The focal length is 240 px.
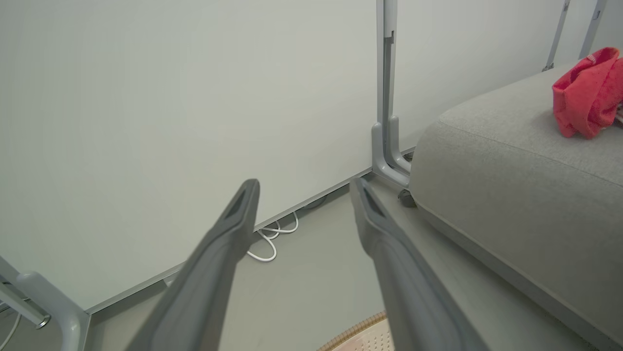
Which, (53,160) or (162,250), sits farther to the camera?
(162,250)

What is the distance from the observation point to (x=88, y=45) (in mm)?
383

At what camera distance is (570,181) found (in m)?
0.33

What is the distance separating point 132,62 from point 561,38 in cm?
173.3

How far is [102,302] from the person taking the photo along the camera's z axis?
568 mm

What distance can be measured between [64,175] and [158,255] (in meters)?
0.28

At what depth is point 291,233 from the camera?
775 millimetres

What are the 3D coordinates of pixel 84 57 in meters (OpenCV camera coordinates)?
(-0.390, -0.187, 0.386)

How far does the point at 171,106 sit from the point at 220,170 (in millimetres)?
181

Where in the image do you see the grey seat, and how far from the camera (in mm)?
[511,171], 399 mm

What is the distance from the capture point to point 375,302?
1.819ft

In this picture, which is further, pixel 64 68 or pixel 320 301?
pixel 320 301

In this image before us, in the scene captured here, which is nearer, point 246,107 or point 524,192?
point 524,192

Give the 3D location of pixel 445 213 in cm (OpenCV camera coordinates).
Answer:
(31.3, 10.7, 55.4)

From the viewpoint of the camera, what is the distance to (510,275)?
1.518 feet

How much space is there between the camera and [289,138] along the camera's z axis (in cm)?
65.3

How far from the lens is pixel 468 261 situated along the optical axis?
1.965 feet

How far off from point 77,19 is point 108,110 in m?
0.15
